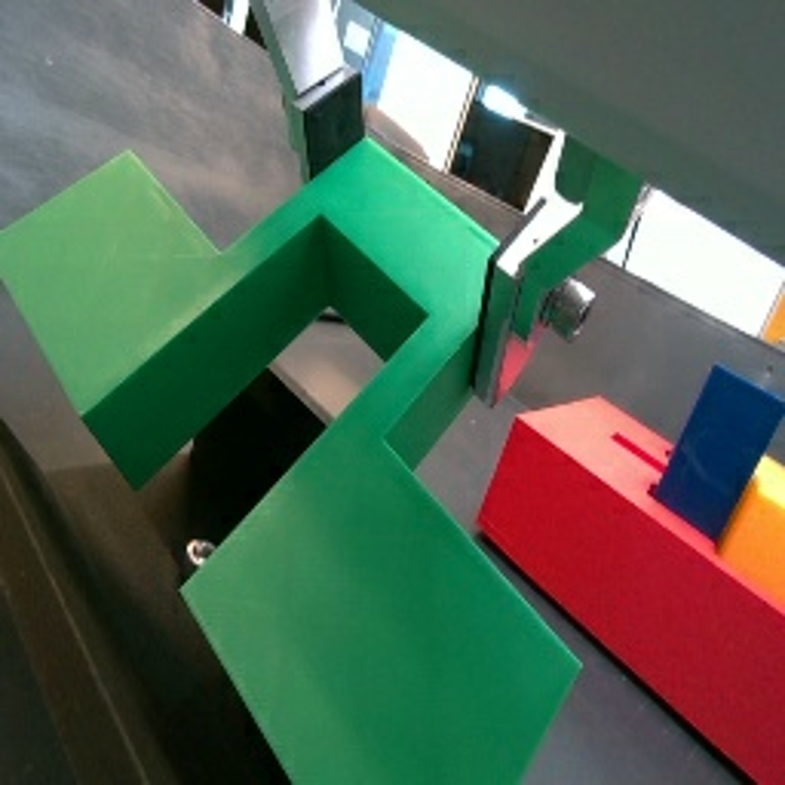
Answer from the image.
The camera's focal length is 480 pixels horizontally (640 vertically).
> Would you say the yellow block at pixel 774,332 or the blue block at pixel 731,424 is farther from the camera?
The yellow block.
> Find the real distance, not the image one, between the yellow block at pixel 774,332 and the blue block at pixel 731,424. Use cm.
Approx. 35.1cm.
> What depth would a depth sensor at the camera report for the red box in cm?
Approx. 22.5cm.
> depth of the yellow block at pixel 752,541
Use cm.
Approx. 19.9cm.
